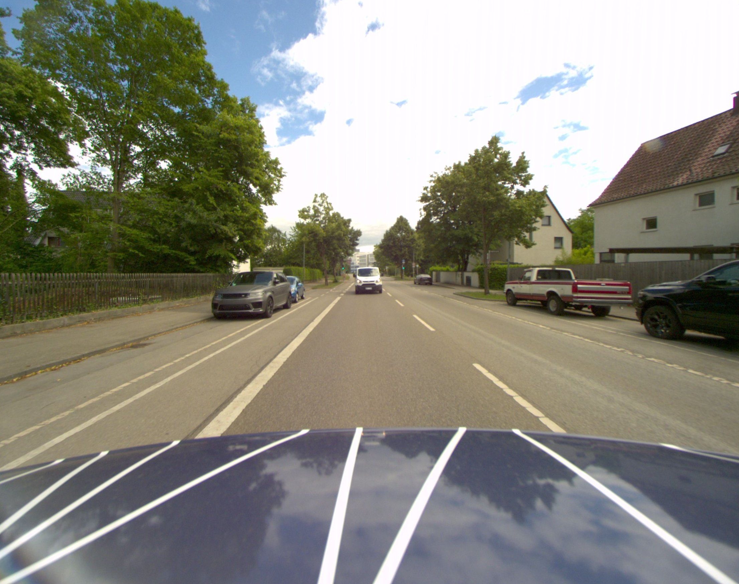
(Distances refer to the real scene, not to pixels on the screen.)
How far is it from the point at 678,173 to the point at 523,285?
13.1 m

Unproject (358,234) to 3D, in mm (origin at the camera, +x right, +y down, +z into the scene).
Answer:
(-1905, -9190, 48020)

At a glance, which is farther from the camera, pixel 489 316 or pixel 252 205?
pixel 252 205

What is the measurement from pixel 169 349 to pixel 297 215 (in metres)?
27.6

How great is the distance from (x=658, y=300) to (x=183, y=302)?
53.6ft

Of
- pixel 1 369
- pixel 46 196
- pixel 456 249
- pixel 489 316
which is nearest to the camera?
pixel 1 369

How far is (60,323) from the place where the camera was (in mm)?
7830

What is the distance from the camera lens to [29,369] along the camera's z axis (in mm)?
5288

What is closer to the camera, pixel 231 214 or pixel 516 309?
pixel 516 309

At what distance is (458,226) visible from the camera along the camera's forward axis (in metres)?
37.5

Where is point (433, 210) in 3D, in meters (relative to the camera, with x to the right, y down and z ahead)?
(7.70, -9.90, 36.88)

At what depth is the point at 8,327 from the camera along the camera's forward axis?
22.5ft

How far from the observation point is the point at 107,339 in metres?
7.50

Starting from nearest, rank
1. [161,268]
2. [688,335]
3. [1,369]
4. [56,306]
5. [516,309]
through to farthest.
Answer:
[1,369], [688,335], [56,306], [516,309], [161,268]

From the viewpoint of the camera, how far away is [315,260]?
52571 mm

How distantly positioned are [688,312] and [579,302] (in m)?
3.63

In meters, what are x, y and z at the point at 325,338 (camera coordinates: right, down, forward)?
(-1.16, 1.18, 7.95)

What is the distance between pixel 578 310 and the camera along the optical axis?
11630mm

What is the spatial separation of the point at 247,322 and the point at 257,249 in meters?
8.68

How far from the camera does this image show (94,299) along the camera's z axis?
9.02 metres

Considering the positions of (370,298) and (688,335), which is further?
(370,298)

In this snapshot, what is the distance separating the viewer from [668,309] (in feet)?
25.8

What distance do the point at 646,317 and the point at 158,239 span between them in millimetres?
20337
